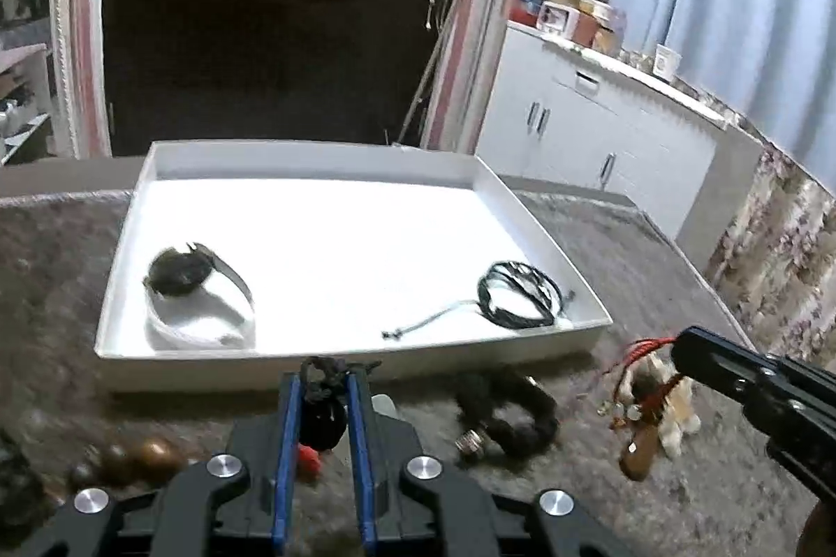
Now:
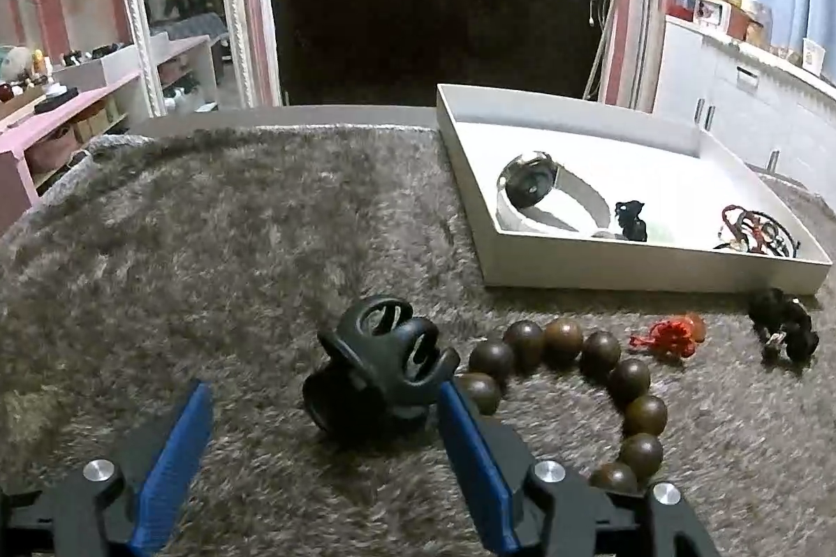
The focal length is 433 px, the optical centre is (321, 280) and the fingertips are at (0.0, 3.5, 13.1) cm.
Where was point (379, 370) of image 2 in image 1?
out of view
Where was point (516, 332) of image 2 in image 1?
[107, 451]
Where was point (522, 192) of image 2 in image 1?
[176, 282]
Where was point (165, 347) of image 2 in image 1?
out of view
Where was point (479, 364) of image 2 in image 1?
[73, 480]
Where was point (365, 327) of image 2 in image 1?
out of view
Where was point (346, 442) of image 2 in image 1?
out of view
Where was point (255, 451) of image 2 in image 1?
out of view
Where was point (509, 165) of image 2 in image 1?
[157, 260]
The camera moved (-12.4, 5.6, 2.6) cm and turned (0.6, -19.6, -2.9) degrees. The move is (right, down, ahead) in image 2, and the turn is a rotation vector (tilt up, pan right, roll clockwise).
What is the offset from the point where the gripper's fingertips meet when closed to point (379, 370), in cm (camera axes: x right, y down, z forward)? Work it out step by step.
Match in image 1: out of view, so can't triangulate
Depth ≈ 14.1 cm
Right of the camera = (x - centre x) * depth / focal length = (379 - 321) * 14.1 / 433 = 1.9 cm
Down from the camera = (y - centre y) * depth / focal length = (370 - 280) * 14.1 / 433 = 2.9 cm
From the fingertips = (right, down, depth) - fingertips = (1.9, 2.9, 14.1) - (0.0, 3.5, 13.1) = (1.9, -0.6, 1.0) cm
Between the fingers? maybe
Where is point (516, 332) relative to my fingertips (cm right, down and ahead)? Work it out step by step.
Match in image 1: (107, 451)
Lens distortion: too large to triangulate
Depth ≈ 16.9 cm
Right of the camera ≈ 8.3 cm
Down from the camera ≈ 2.2 cm
From the fingertips = (right, down, depth) - fingertips = (8.3, 2.2, 16.9) - (0.0, 3.5, 13.1) = (8.3, -1.3, 3.8) cm
Between the fingers? no
